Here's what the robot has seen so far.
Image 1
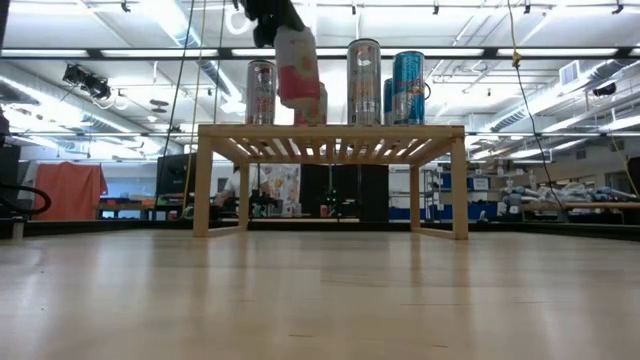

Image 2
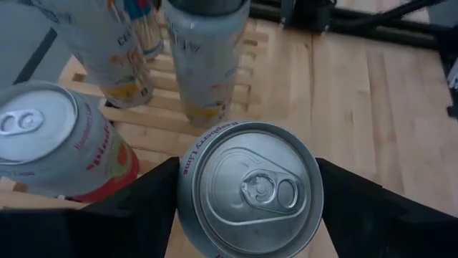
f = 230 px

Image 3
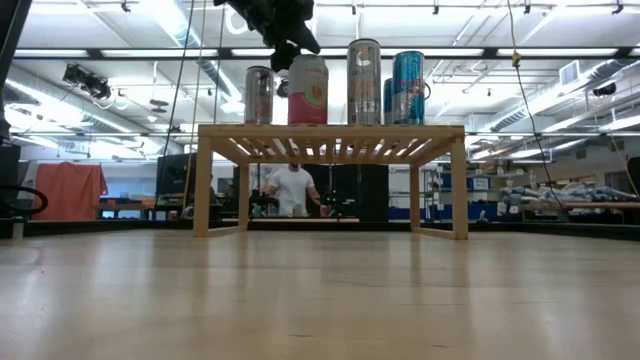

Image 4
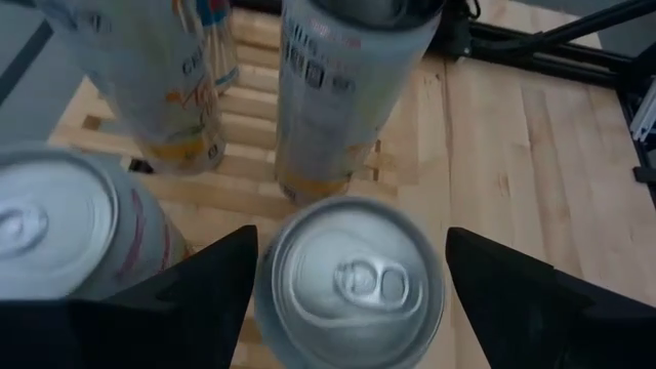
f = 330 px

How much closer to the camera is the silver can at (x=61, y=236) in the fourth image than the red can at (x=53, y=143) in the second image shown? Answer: 3.7 centimeters
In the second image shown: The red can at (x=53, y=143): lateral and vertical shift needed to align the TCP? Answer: 11.2 centimeters left; 0.4 centimeters up
